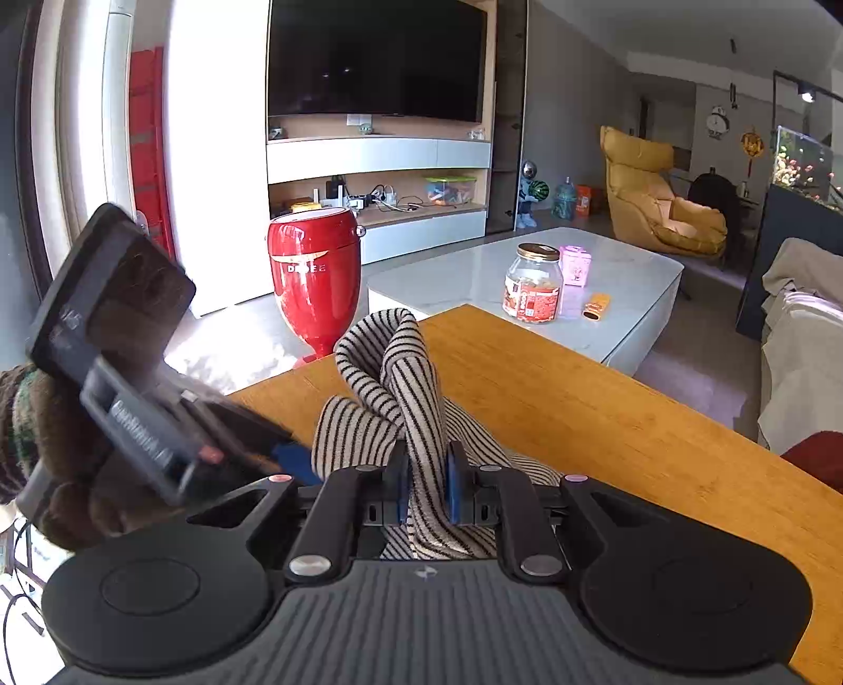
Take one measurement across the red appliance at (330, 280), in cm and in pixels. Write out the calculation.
Physical size: about 24.1 cm
Endpoints: (274, 290), (361, 275)
Size in the image = sqrt((361 - 274)^2 + (290 - 275)^2) = 88 px
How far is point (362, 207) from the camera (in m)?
2.353
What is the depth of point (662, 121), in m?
4.371
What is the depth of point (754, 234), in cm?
297.5
